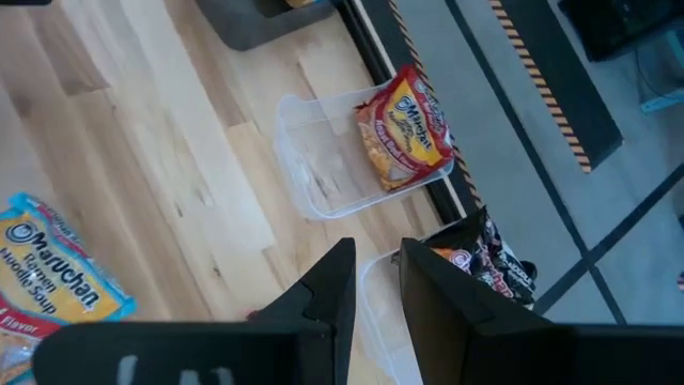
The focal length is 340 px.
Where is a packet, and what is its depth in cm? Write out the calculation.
Pixel: (400, 119)
Opposite edges: (385, 89), (424, 177)
Apparent span = √((424 − 385)² + (177 − 89)²) = 96 px
Physical span ≈ 12.1 cm
Depth = focal length × physical span ÷ apparent span = 340 × 12.1 ÷ 96 = 42.9 cm
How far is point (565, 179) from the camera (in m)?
1.878
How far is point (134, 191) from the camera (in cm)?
36.1
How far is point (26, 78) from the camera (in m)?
0.345
